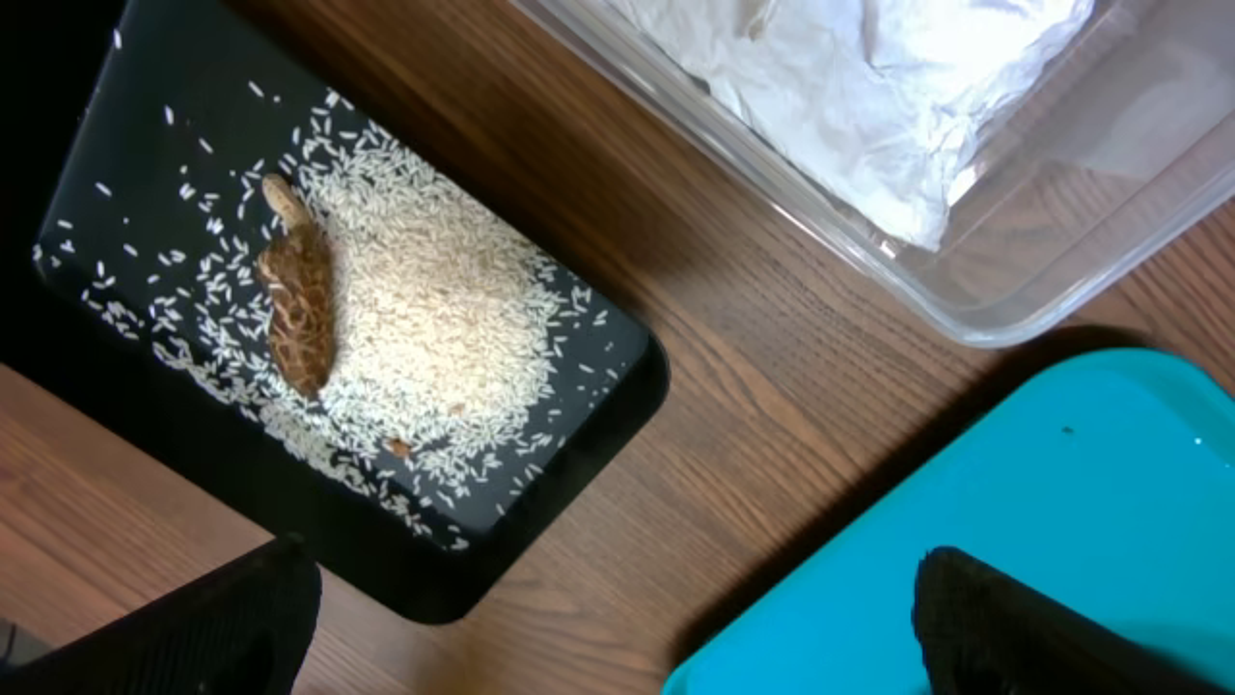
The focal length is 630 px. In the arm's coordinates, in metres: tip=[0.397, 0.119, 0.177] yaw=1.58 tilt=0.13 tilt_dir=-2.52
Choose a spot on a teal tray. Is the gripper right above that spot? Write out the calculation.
Teal tray: pixel (1077, 491)
Where the gripper would land: (652, 283)
Error right in the image ≈ 0.193 m
Error up in the image ≈ -0.089 m
Image right, in the arm's axes = (cos(yaw), sin(yaw)) = (cos(1.58), sin(1.58)) = (-0.009, 1.000)
Image up, in the arm's axes = (-sin(yaw), cos(yaw)) = (-1.000, -0.009)
Move = error right × image right + error up × image up = 0.193 × (-0.009, 1.000) + (-0.089) × (-1.000, -0.009) = (0.087, 0.194) m
Target = tip + move = (0.397, 0.119) + (0.087, 0.194) = (0.484, 0.313) m
Distance to move = √(0.087² + 0.194²) = 0.213 m
Lined up (within 0.02 m)? 0.213 ≥ 0.02, so no
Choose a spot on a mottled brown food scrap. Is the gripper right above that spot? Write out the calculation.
Mottled brown food scrap: pixel (294, 261)
Where the gripper would land: (652, 283)
Error right in the image ≈ -0.144 m
Error up in the image ≈ 0.010 m
Image right, in the arm's axes = (cos(yaw), sin(yaw)) = (cos(1.58), sin(1.58)) = (-0.009, 1.000)
Image up, in the arm's axes = (-sin(yaw), cos(yaw)) = (-1.000, -0.009)
Move = error right × image right + error up × image up = -0.144 × (-0.009, 1.000) + 0.010 × (-1.000, -0.009) = (-0.009, -0.144) m
Target = tip + move = (0.397, 0.119) + (-0.009, -0.144) = (0.388, -0.025) m
Distance to move = √((-0.009)² + (-0.144)²) = 0.144 m
Lined up (within 0.02 m)? 0.144 ≥ 0.02, so no
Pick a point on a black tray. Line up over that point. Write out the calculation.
Black tray: pixel (186, 60)
Where the gripper would land: (652, 283)
Error right in the image ≈ -0.187 m
Error up in the image ≈ 0.087 m
Image right, in the arm's axes = (cos(yaw), sin(yaw)) = (cos(1.58), sin(1.58)) = (-0.009, 1.000)
Image up, in the arm's axes = (-sin(yaw), cos(yaw)) = (-1.000, -0.009)
Move = error right × image right + error up × image up = -0.187 × (-0.009, 1.000) + 0.087 × (-1.000, -0.009) = (-0.085, -0.188) m
Target = tip + move = (0.397, 0.119) + (-0.085, -0.188) = (0.312, -0.069) m
Distance to move = √((-0.085)² + (-0.188)²) = 0.206 m
Already lined up (within 0.02 m)? 0.206 ≥ 0.02, so no
